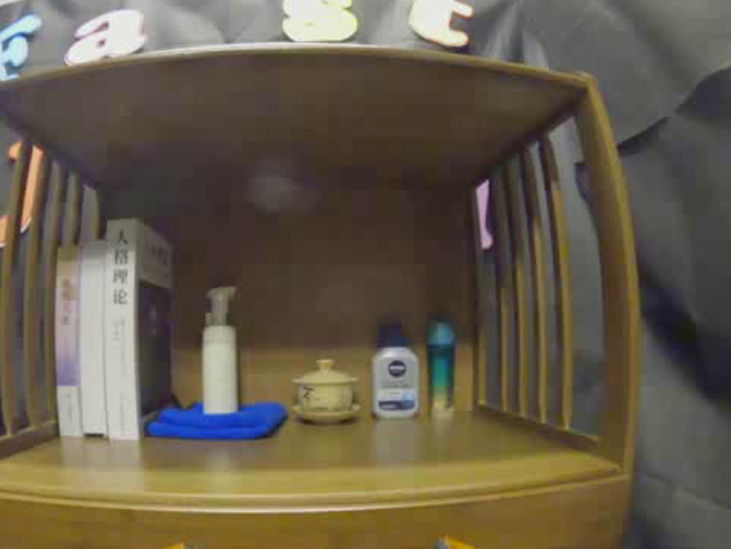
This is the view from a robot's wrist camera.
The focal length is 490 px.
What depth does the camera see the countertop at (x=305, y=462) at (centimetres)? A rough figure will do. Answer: around 39 cm
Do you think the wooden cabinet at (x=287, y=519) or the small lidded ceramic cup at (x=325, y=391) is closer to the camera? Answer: the wooden cabinet
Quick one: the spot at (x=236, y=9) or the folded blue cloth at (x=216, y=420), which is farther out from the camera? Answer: the spot at (x=236, y=9)
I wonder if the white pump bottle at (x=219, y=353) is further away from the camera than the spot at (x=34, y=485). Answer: yes
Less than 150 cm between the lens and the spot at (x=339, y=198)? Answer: yes
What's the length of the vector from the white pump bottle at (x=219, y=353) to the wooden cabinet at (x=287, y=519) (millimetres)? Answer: around 350 mm
